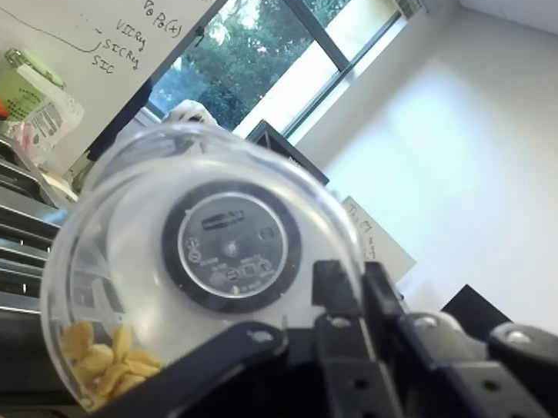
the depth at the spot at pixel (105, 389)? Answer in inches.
Around 6.4 inches.

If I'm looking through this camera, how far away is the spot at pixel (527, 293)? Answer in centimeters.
319.7 centimeters from the camera.

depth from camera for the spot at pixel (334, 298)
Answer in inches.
5.7 inches or so.

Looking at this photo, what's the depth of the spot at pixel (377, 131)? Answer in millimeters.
I'd say 4356 millimeters.

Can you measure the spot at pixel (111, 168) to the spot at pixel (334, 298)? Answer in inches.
About 3.7 inches, straight-line.

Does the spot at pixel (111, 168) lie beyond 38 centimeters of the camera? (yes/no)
No

